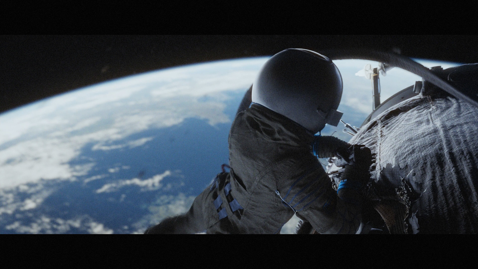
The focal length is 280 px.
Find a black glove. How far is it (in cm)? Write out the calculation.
Location: (355, 174)
Opposite edges: (347, 200), (364, 146)
Size in pixels = √((364 - 347)² + (200 - 146)²) = 57 px
Physical size ≈ 20.8 cm
Distance = focal length × physical size / size in pixels = 280 × 20.8 / 57 = 102.2 cm
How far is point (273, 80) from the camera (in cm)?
97.9
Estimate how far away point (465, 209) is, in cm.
85.2
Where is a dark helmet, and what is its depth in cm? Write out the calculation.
Location: (300, 87)
Opposite edges: (261, 69), (343, 113)
Size in pixels = √((343 - 261)² + (113 - 69)²) = 93 px
Physical size ≈ 32.4 cm
Distance = focal length × physical size / size in pixels = 280 × 32.4 / 93 = 97.5 cm
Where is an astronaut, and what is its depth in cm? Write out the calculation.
Location: (282, 158)
Opposite edges: (236, 232), (338, 70)
Size in pixels = √((338 - 236)² + (232 - 70)²) = 191 px
Physical size ≈ 67.5 cm
Distance = focal length × physical size / size in pixels = 280 × 67.5 / 191 = 99.0 cm
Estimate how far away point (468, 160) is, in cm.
91.8
